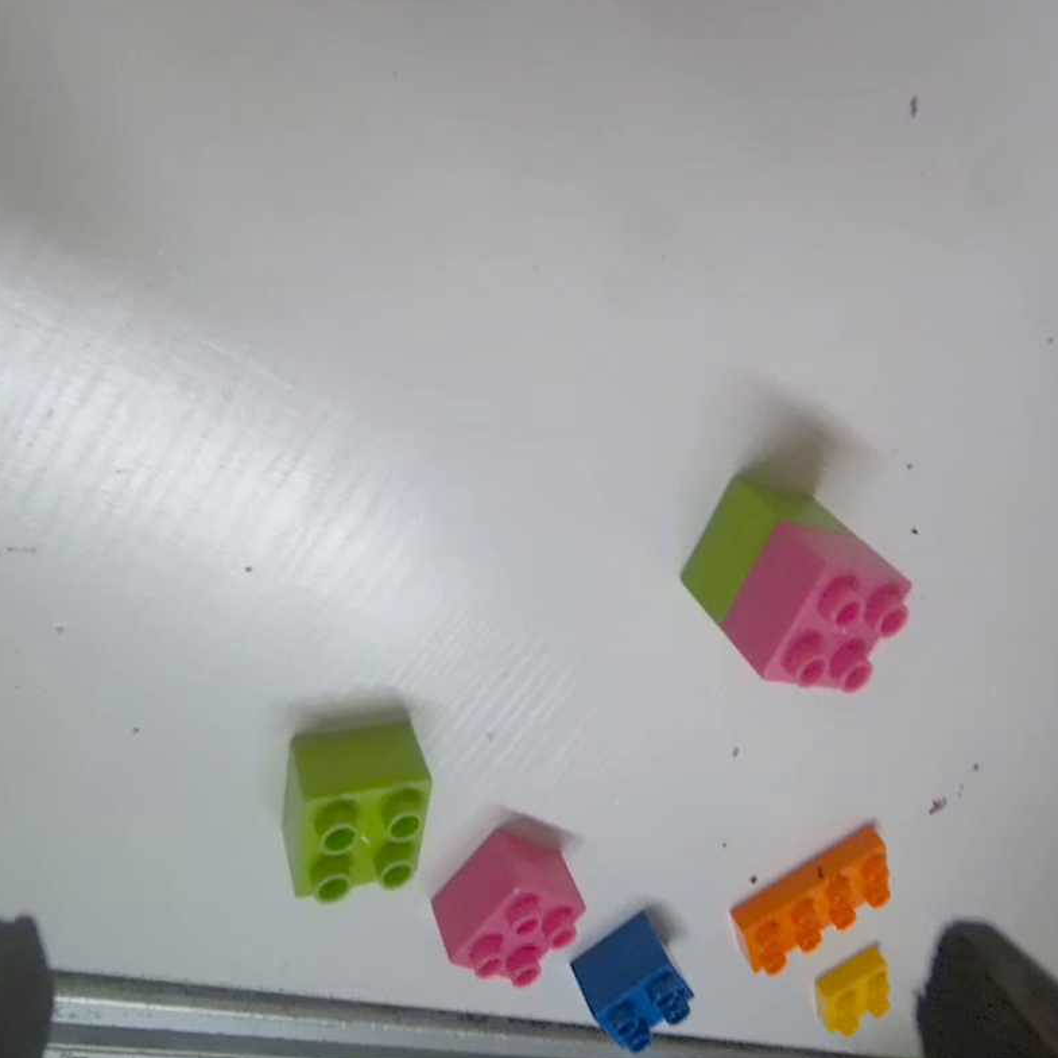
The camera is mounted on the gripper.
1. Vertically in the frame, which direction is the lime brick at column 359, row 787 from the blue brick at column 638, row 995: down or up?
up
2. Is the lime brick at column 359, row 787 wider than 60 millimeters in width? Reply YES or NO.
NO
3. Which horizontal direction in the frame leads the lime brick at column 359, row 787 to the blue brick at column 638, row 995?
right
